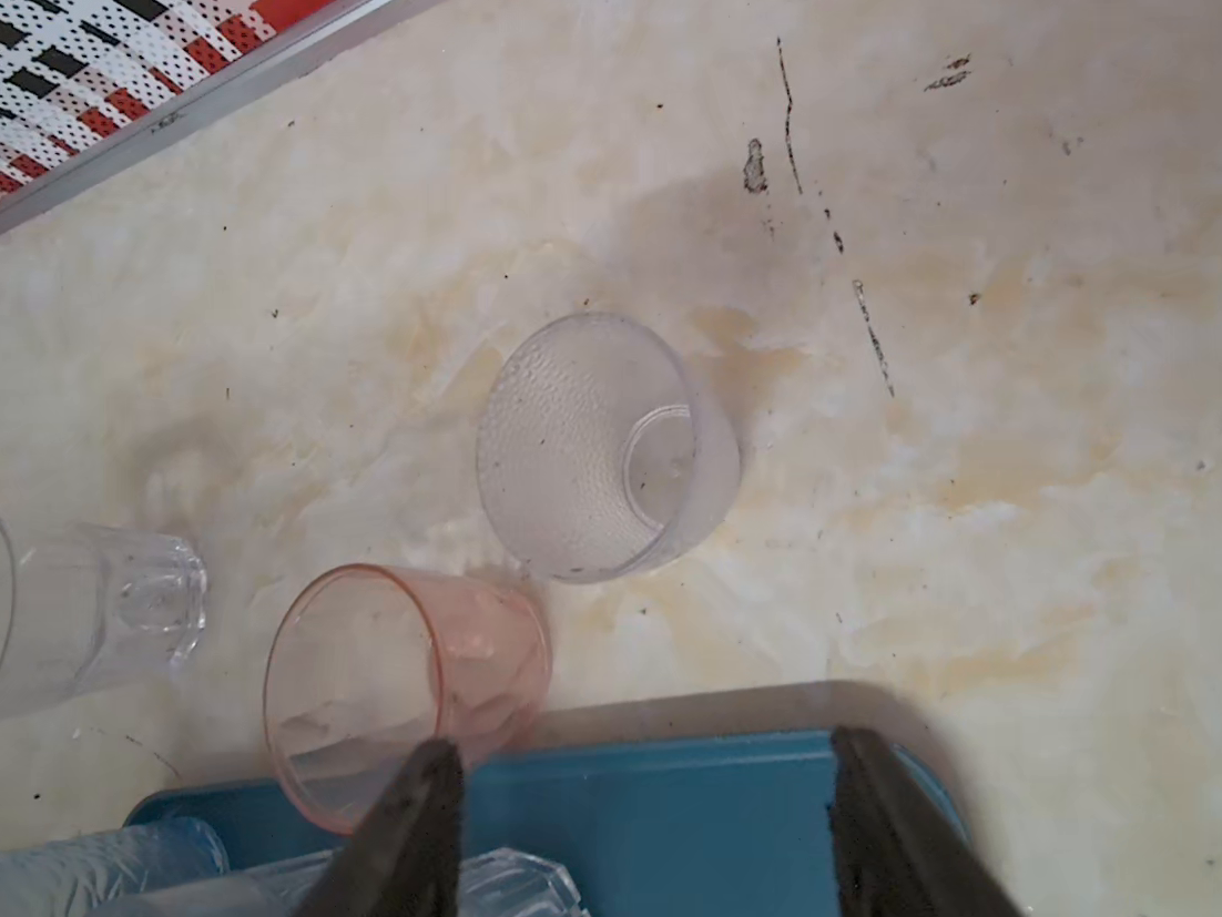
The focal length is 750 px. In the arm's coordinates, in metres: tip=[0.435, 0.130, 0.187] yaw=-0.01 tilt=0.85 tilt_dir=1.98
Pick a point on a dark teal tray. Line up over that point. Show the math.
Dark teal tray: at (686, 828)
Going straight down, the gripper lands at: (861, 697)
Offset right in the image ≈ -0.061 m
Offset up in the image ≈ -0.043 m
Image right, in the arm's axes = (cos(yaw), sin(yaw)) = (cos(-0.01), sin(-0.01)) = (1.000, -0.010)
Image up, in the arm's axes = (-sin(yaw), cos(yaw)) = (0.010, 1.000)
Move = offset right · image right + offset up · image up = -0.061 · (1.000, -0.010) + (-0.043) · (0.010, 1.000) = (-0.061, -0.042) m
Target = tip + move = (0.435, 0.130) + (-0.061, -0.042) = (0.374, 0.088) m
Length of the move = √((-0.061)² + (-0.042)²) = 0.074 m
Lined up to begin with (within 0.02 m)? 0.074 ≥ 0.02, so no
